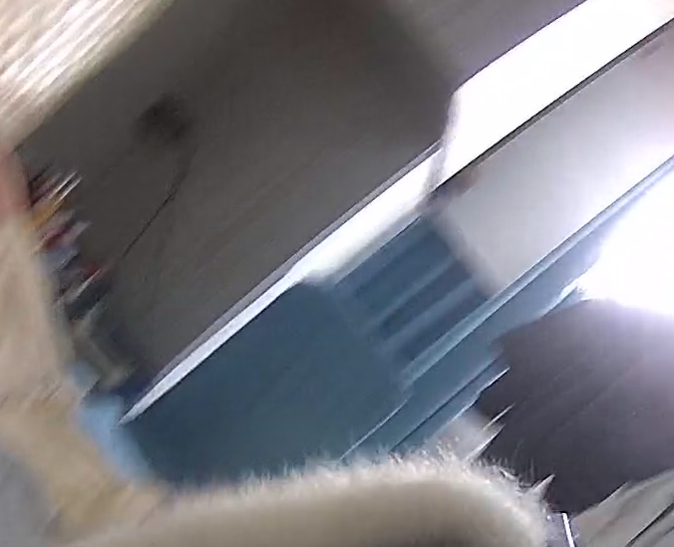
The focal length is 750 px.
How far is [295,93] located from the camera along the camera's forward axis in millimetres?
1609

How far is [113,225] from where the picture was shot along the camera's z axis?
1.58 metres

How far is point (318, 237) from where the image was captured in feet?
5.22

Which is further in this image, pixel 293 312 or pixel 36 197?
pixel 293 312

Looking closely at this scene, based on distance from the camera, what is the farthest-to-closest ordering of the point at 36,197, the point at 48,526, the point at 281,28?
the point at 281,28 → the point at 36,197 → the point at 48,526

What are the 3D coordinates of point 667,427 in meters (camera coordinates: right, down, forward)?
(0.671, 0.314, 1.416)

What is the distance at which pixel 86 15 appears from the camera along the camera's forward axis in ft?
3.50

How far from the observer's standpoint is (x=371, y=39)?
1.51 meters

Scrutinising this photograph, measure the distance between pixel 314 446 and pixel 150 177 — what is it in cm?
67.1

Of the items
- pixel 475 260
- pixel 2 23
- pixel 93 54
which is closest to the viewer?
pixel 2 23

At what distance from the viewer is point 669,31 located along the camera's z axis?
232.1cm

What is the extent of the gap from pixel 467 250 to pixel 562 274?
1.002 feet

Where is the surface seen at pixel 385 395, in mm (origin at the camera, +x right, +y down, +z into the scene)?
(100, 255, 1582)

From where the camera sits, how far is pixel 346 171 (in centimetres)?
159.9

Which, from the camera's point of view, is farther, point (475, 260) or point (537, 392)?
point (475, 260)

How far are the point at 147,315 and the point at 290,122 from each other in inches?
19.92

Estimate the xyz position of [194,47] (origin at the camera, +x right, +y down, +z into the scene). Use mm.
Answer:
(-295, -446, 1439)

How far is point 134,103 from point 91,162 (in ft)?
0.52

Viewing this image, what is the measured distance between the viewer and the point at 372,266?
233.0cm

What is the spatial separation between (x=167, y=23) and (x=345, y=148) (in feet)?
1.62

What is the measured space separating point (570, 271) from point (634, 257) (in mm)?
234

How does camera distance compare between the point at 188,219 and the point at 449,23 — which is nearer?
the point at 449,23

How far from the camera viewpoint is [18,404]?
79.7cm
